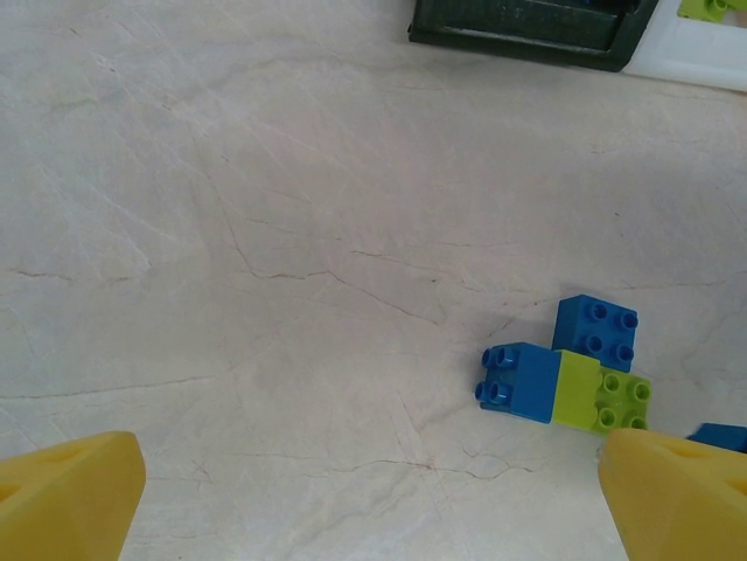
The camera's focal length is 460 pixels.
The small blue plastic brick at (595,327) stays put; if you carried the blue lego at (727,437) there, would you move it right or left across the image?
Answer:
Left
Would going 0.03 m forward leave the gripper's fingertips short of the blue lego at (727,437)? Reply YES or NO.
Answer:
YES
